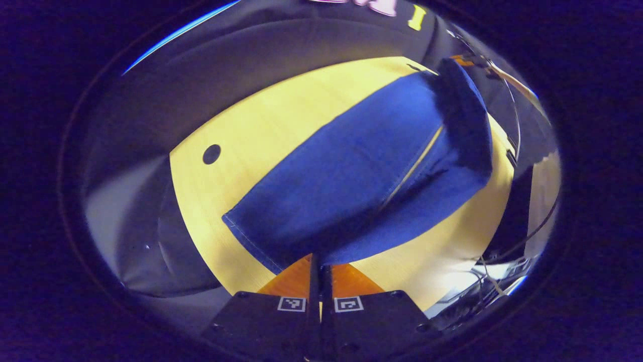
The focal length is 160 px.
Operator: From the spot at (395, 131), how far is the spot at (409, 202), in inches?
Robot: 4.9 in
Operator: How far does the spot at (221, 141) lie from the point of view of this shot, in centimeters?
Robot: 23.4 cm
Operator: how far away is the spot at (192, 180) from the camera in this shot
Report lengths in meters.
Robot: 0.217 m
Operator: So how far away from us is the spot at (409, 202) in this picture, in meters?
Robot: 0.186 m
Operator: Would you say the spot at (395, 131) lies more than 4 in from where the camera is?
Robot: yes
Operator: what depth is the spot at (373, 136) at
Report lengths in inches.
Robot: 8.6 in
